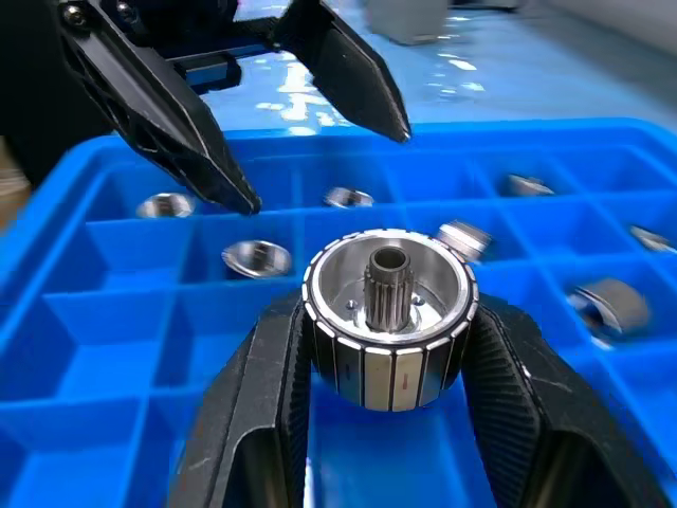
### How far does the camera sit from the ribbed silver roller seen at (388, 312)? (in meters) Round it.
About 0.08 meters.

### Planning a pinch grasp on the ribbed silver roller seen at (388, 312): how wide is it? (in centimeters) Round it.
About 3 centimeters.

